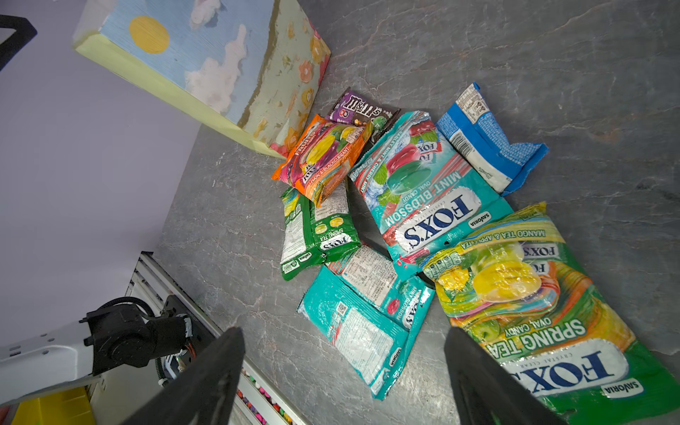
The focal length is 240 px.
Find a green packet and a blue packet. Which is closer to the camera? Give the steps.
Green packet: at (322, 236), depth ≈ 30.8 cm
Blue packet: at (504, 163), depth ≈ 24.1 cm
Comparison: 24.1 < 30.8
Closer to the camera: blue packet
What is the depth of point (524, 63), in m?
0.281
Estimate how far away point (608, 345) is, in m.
0.182
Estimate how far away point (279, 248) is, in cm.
40.5
